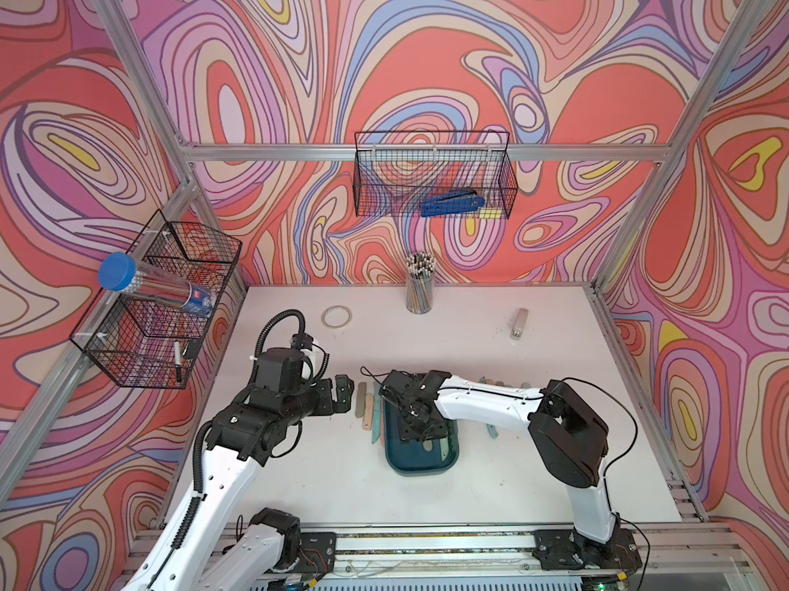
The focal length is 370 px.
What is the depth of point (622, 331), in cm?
115.3
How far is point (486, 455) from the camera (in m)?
0.886
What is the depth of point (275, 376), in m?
0.534
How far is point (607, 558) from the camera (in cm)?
65.4
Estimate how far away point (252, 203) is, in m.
1.040
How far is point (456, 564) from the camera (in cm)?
74.0
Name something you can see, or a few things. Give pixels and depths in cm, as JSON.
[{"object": "aluminium base rail", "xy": [379, 550], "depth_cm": 76.0}, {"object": "blue tool in basket", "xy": [455, 202], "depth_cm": 83.3}, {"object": "pencil holder cup", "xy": [420, 267], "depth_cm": 102.5}, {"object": "clear bottle blue cap", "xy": [118, 271], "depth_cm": 63.3}, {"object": "masking tape roll", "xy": [333, 306], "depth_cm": 117.4}]
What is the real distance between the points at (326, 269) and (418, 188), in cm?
40.6
